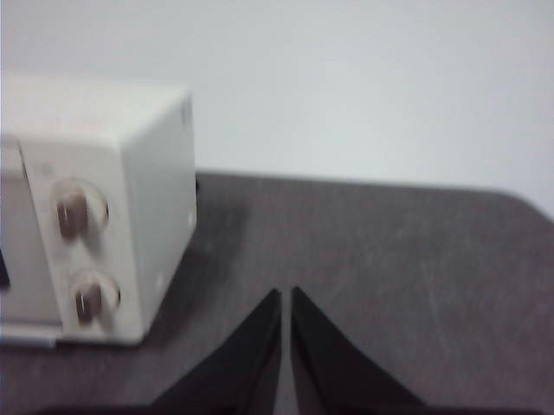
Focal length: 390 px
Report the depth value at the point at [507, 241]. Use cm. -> 59.4 cm
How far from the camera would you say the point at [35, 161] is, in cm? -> 25.0 cm
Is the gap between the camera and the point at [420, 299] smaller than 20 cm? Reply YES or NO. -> NO
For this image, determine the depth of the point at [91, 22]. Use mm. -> 646 mm
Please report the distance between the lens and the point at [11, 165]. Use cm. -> 25.2 cm
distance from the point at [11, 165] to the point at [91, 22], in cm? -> 50.3 cm
